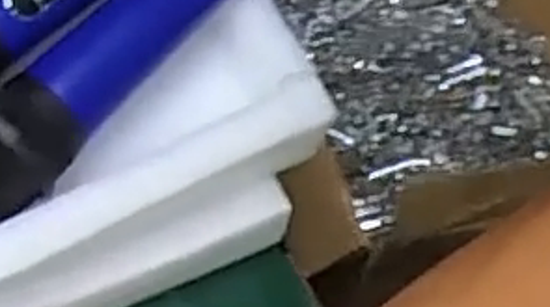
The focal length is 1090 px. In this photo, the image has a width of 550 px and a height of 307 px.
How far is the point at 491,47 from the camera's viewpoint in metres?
1.025

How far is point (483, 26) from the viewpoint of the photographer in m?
1.045

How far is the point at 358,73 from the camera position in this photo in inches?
40.26

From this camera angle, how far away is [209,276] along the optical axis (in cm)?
51.9

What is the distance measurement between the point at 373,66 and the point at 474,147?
0.416 feet

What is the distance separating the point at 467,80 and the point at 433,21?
0.073 meters

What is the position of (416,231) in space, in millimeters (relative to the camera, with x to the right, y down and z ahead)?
(92, 51, 733)

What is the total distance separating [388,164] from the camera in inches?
37.72

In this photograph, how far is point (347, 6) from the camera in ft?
3.438

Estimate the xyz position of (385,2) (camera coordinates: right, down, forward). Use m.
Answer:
(0.104, -0.145, 1.059)

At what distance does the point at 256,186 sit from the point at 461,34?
0.586 m

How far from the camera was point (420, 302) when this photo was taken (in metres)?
0.419

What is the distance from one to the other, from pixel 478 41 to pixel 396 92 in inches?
3.72

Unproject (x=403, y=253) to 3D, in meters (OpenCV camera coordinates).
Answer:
(0.084, 0.066, 0.738)

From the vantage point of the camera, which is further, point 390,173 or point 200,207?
point 390,173

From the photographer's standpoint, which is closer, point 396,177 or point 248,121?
point 248,121

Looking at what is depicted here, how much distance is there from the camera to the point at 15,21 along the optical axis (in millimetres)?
449

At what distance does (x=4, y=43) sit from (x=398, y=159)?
571mm

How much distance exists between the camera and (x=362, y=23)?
41.20 inches

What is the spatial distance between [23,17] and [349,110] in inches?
22.50

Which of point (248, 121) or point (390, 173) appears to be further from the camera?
point (390, 173)
